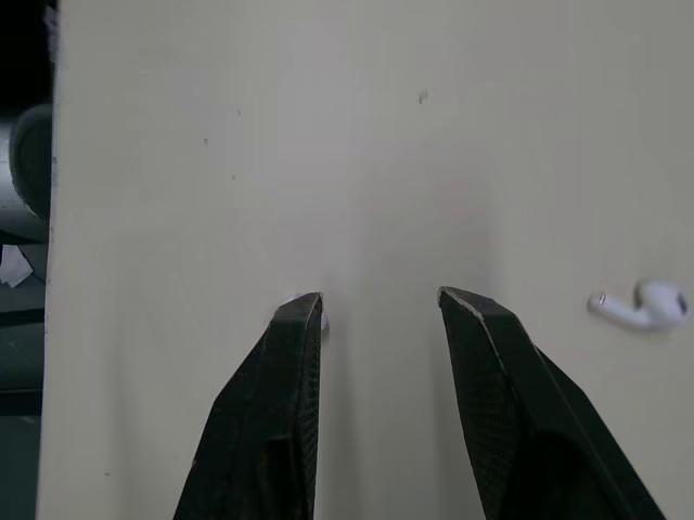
**Question:** camera to point [472, 406] distance pls
Report lengths in cm. No need to be exact.
**Answer:** Approximately 8 centimeters.

**Question:** What is the depth value of point [72, 170]? Report lengths in cm. No need to be exact.
**Answer:** Approximately 13 centimeters.

**Question:** Find out if point [56, 132] is farther than 30 centimeters from the camera
**Answer:** No.

**Question:** which of point [253, 401] and point [120, 366] does the camera see from farther away
**Answer:** Point [120, 366].

**Question:** Compute the norm of the vector from point [72, 170] to point [253, 401]. Report lengths in cm. No need to be exact.
**Answer:** Approximately 11 centimeters.

**Question:** Give me the direct distance from point [73, 20] to point [472, 406]. Report lengths in cm. No need to be exact.
**Answer:** Approximately 16 centimeters.

**Question:** So how far is point [322, 264] from point [120, 366]? Report lengths in cm. No need to be exact.
**Answer:** Approximately 7 centimeters.

**Question:** Say the depth of point [322, 264]. Report lengths in cm. No need to be exact.
**Answer:** Approximately 13 centimeters.

